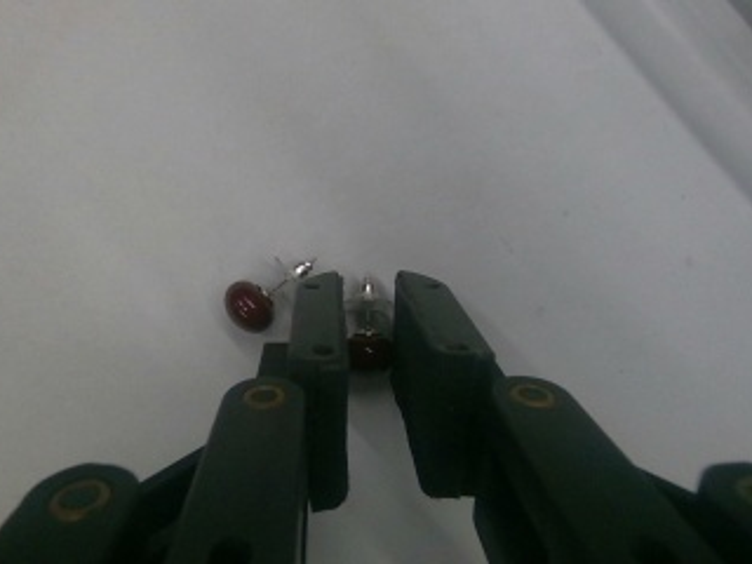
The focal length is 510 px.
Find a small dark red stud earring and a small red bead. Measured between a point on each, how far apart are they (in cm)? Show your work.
Small dark red stud earring: pixel (370, 344), depth ≈ 9.2 cm
Small red bead: pixel (247, 301), depth ≈ 10.6 cm
Gap across the image ≈ 2.5 cm
Depth gap = 10.6 - 9.2 = 1.4 cm
Straight-line distance = √(gap across the image² + depth gap²) = √(2.5² + 1.4²) = 2.9 cm
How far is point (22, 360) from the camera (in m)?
0.109
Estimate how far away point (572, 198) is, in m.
0.113
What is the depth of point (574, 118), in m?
0.114
